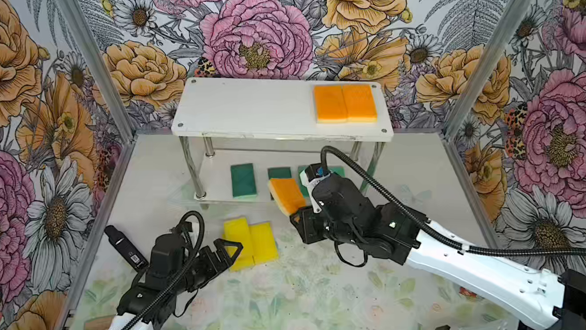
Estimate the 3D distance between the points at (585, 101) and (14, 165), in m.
1.256
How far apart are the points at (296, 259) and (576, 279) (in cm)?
60.8
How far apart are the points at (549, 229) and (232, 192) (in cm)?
82.3
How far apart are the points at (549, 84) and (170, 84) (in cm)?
107.8
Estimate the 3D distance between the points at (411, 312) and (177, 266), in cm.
58.6
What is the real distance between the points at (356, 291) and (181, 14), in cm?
89.6
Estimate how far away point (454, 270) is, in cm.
46.4
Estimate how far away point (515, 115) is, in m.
0.950
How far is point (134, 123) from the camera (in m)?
1.264
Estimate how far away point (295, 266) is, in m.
0.917
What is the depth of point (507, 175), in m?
0.985
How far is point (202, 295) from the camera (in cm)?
86.1
